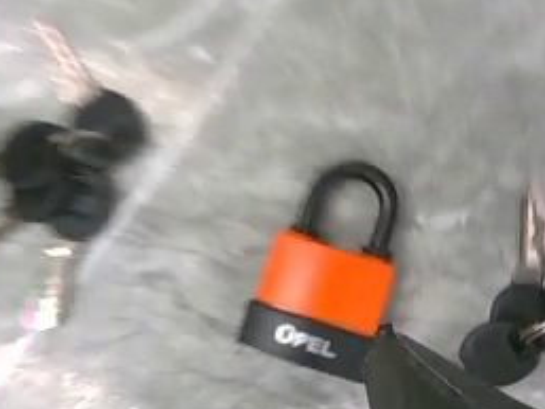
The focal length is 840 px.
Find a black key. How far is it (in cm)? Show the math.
Position in the image: (493, 354)
Edges: (474, 329), (522, 376)
Apparent size = √((522 - 474)² + (376 - 329)²) = 67 px
Physical size ≈ 2.2 cm
Depth = focal length × physical size / apparent size = 840 × 2.2 / 67 = 27.6 cm
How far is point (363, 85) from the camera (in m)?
0.292
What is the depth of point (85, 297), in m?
0.320
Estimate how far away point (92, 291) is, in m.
0.320
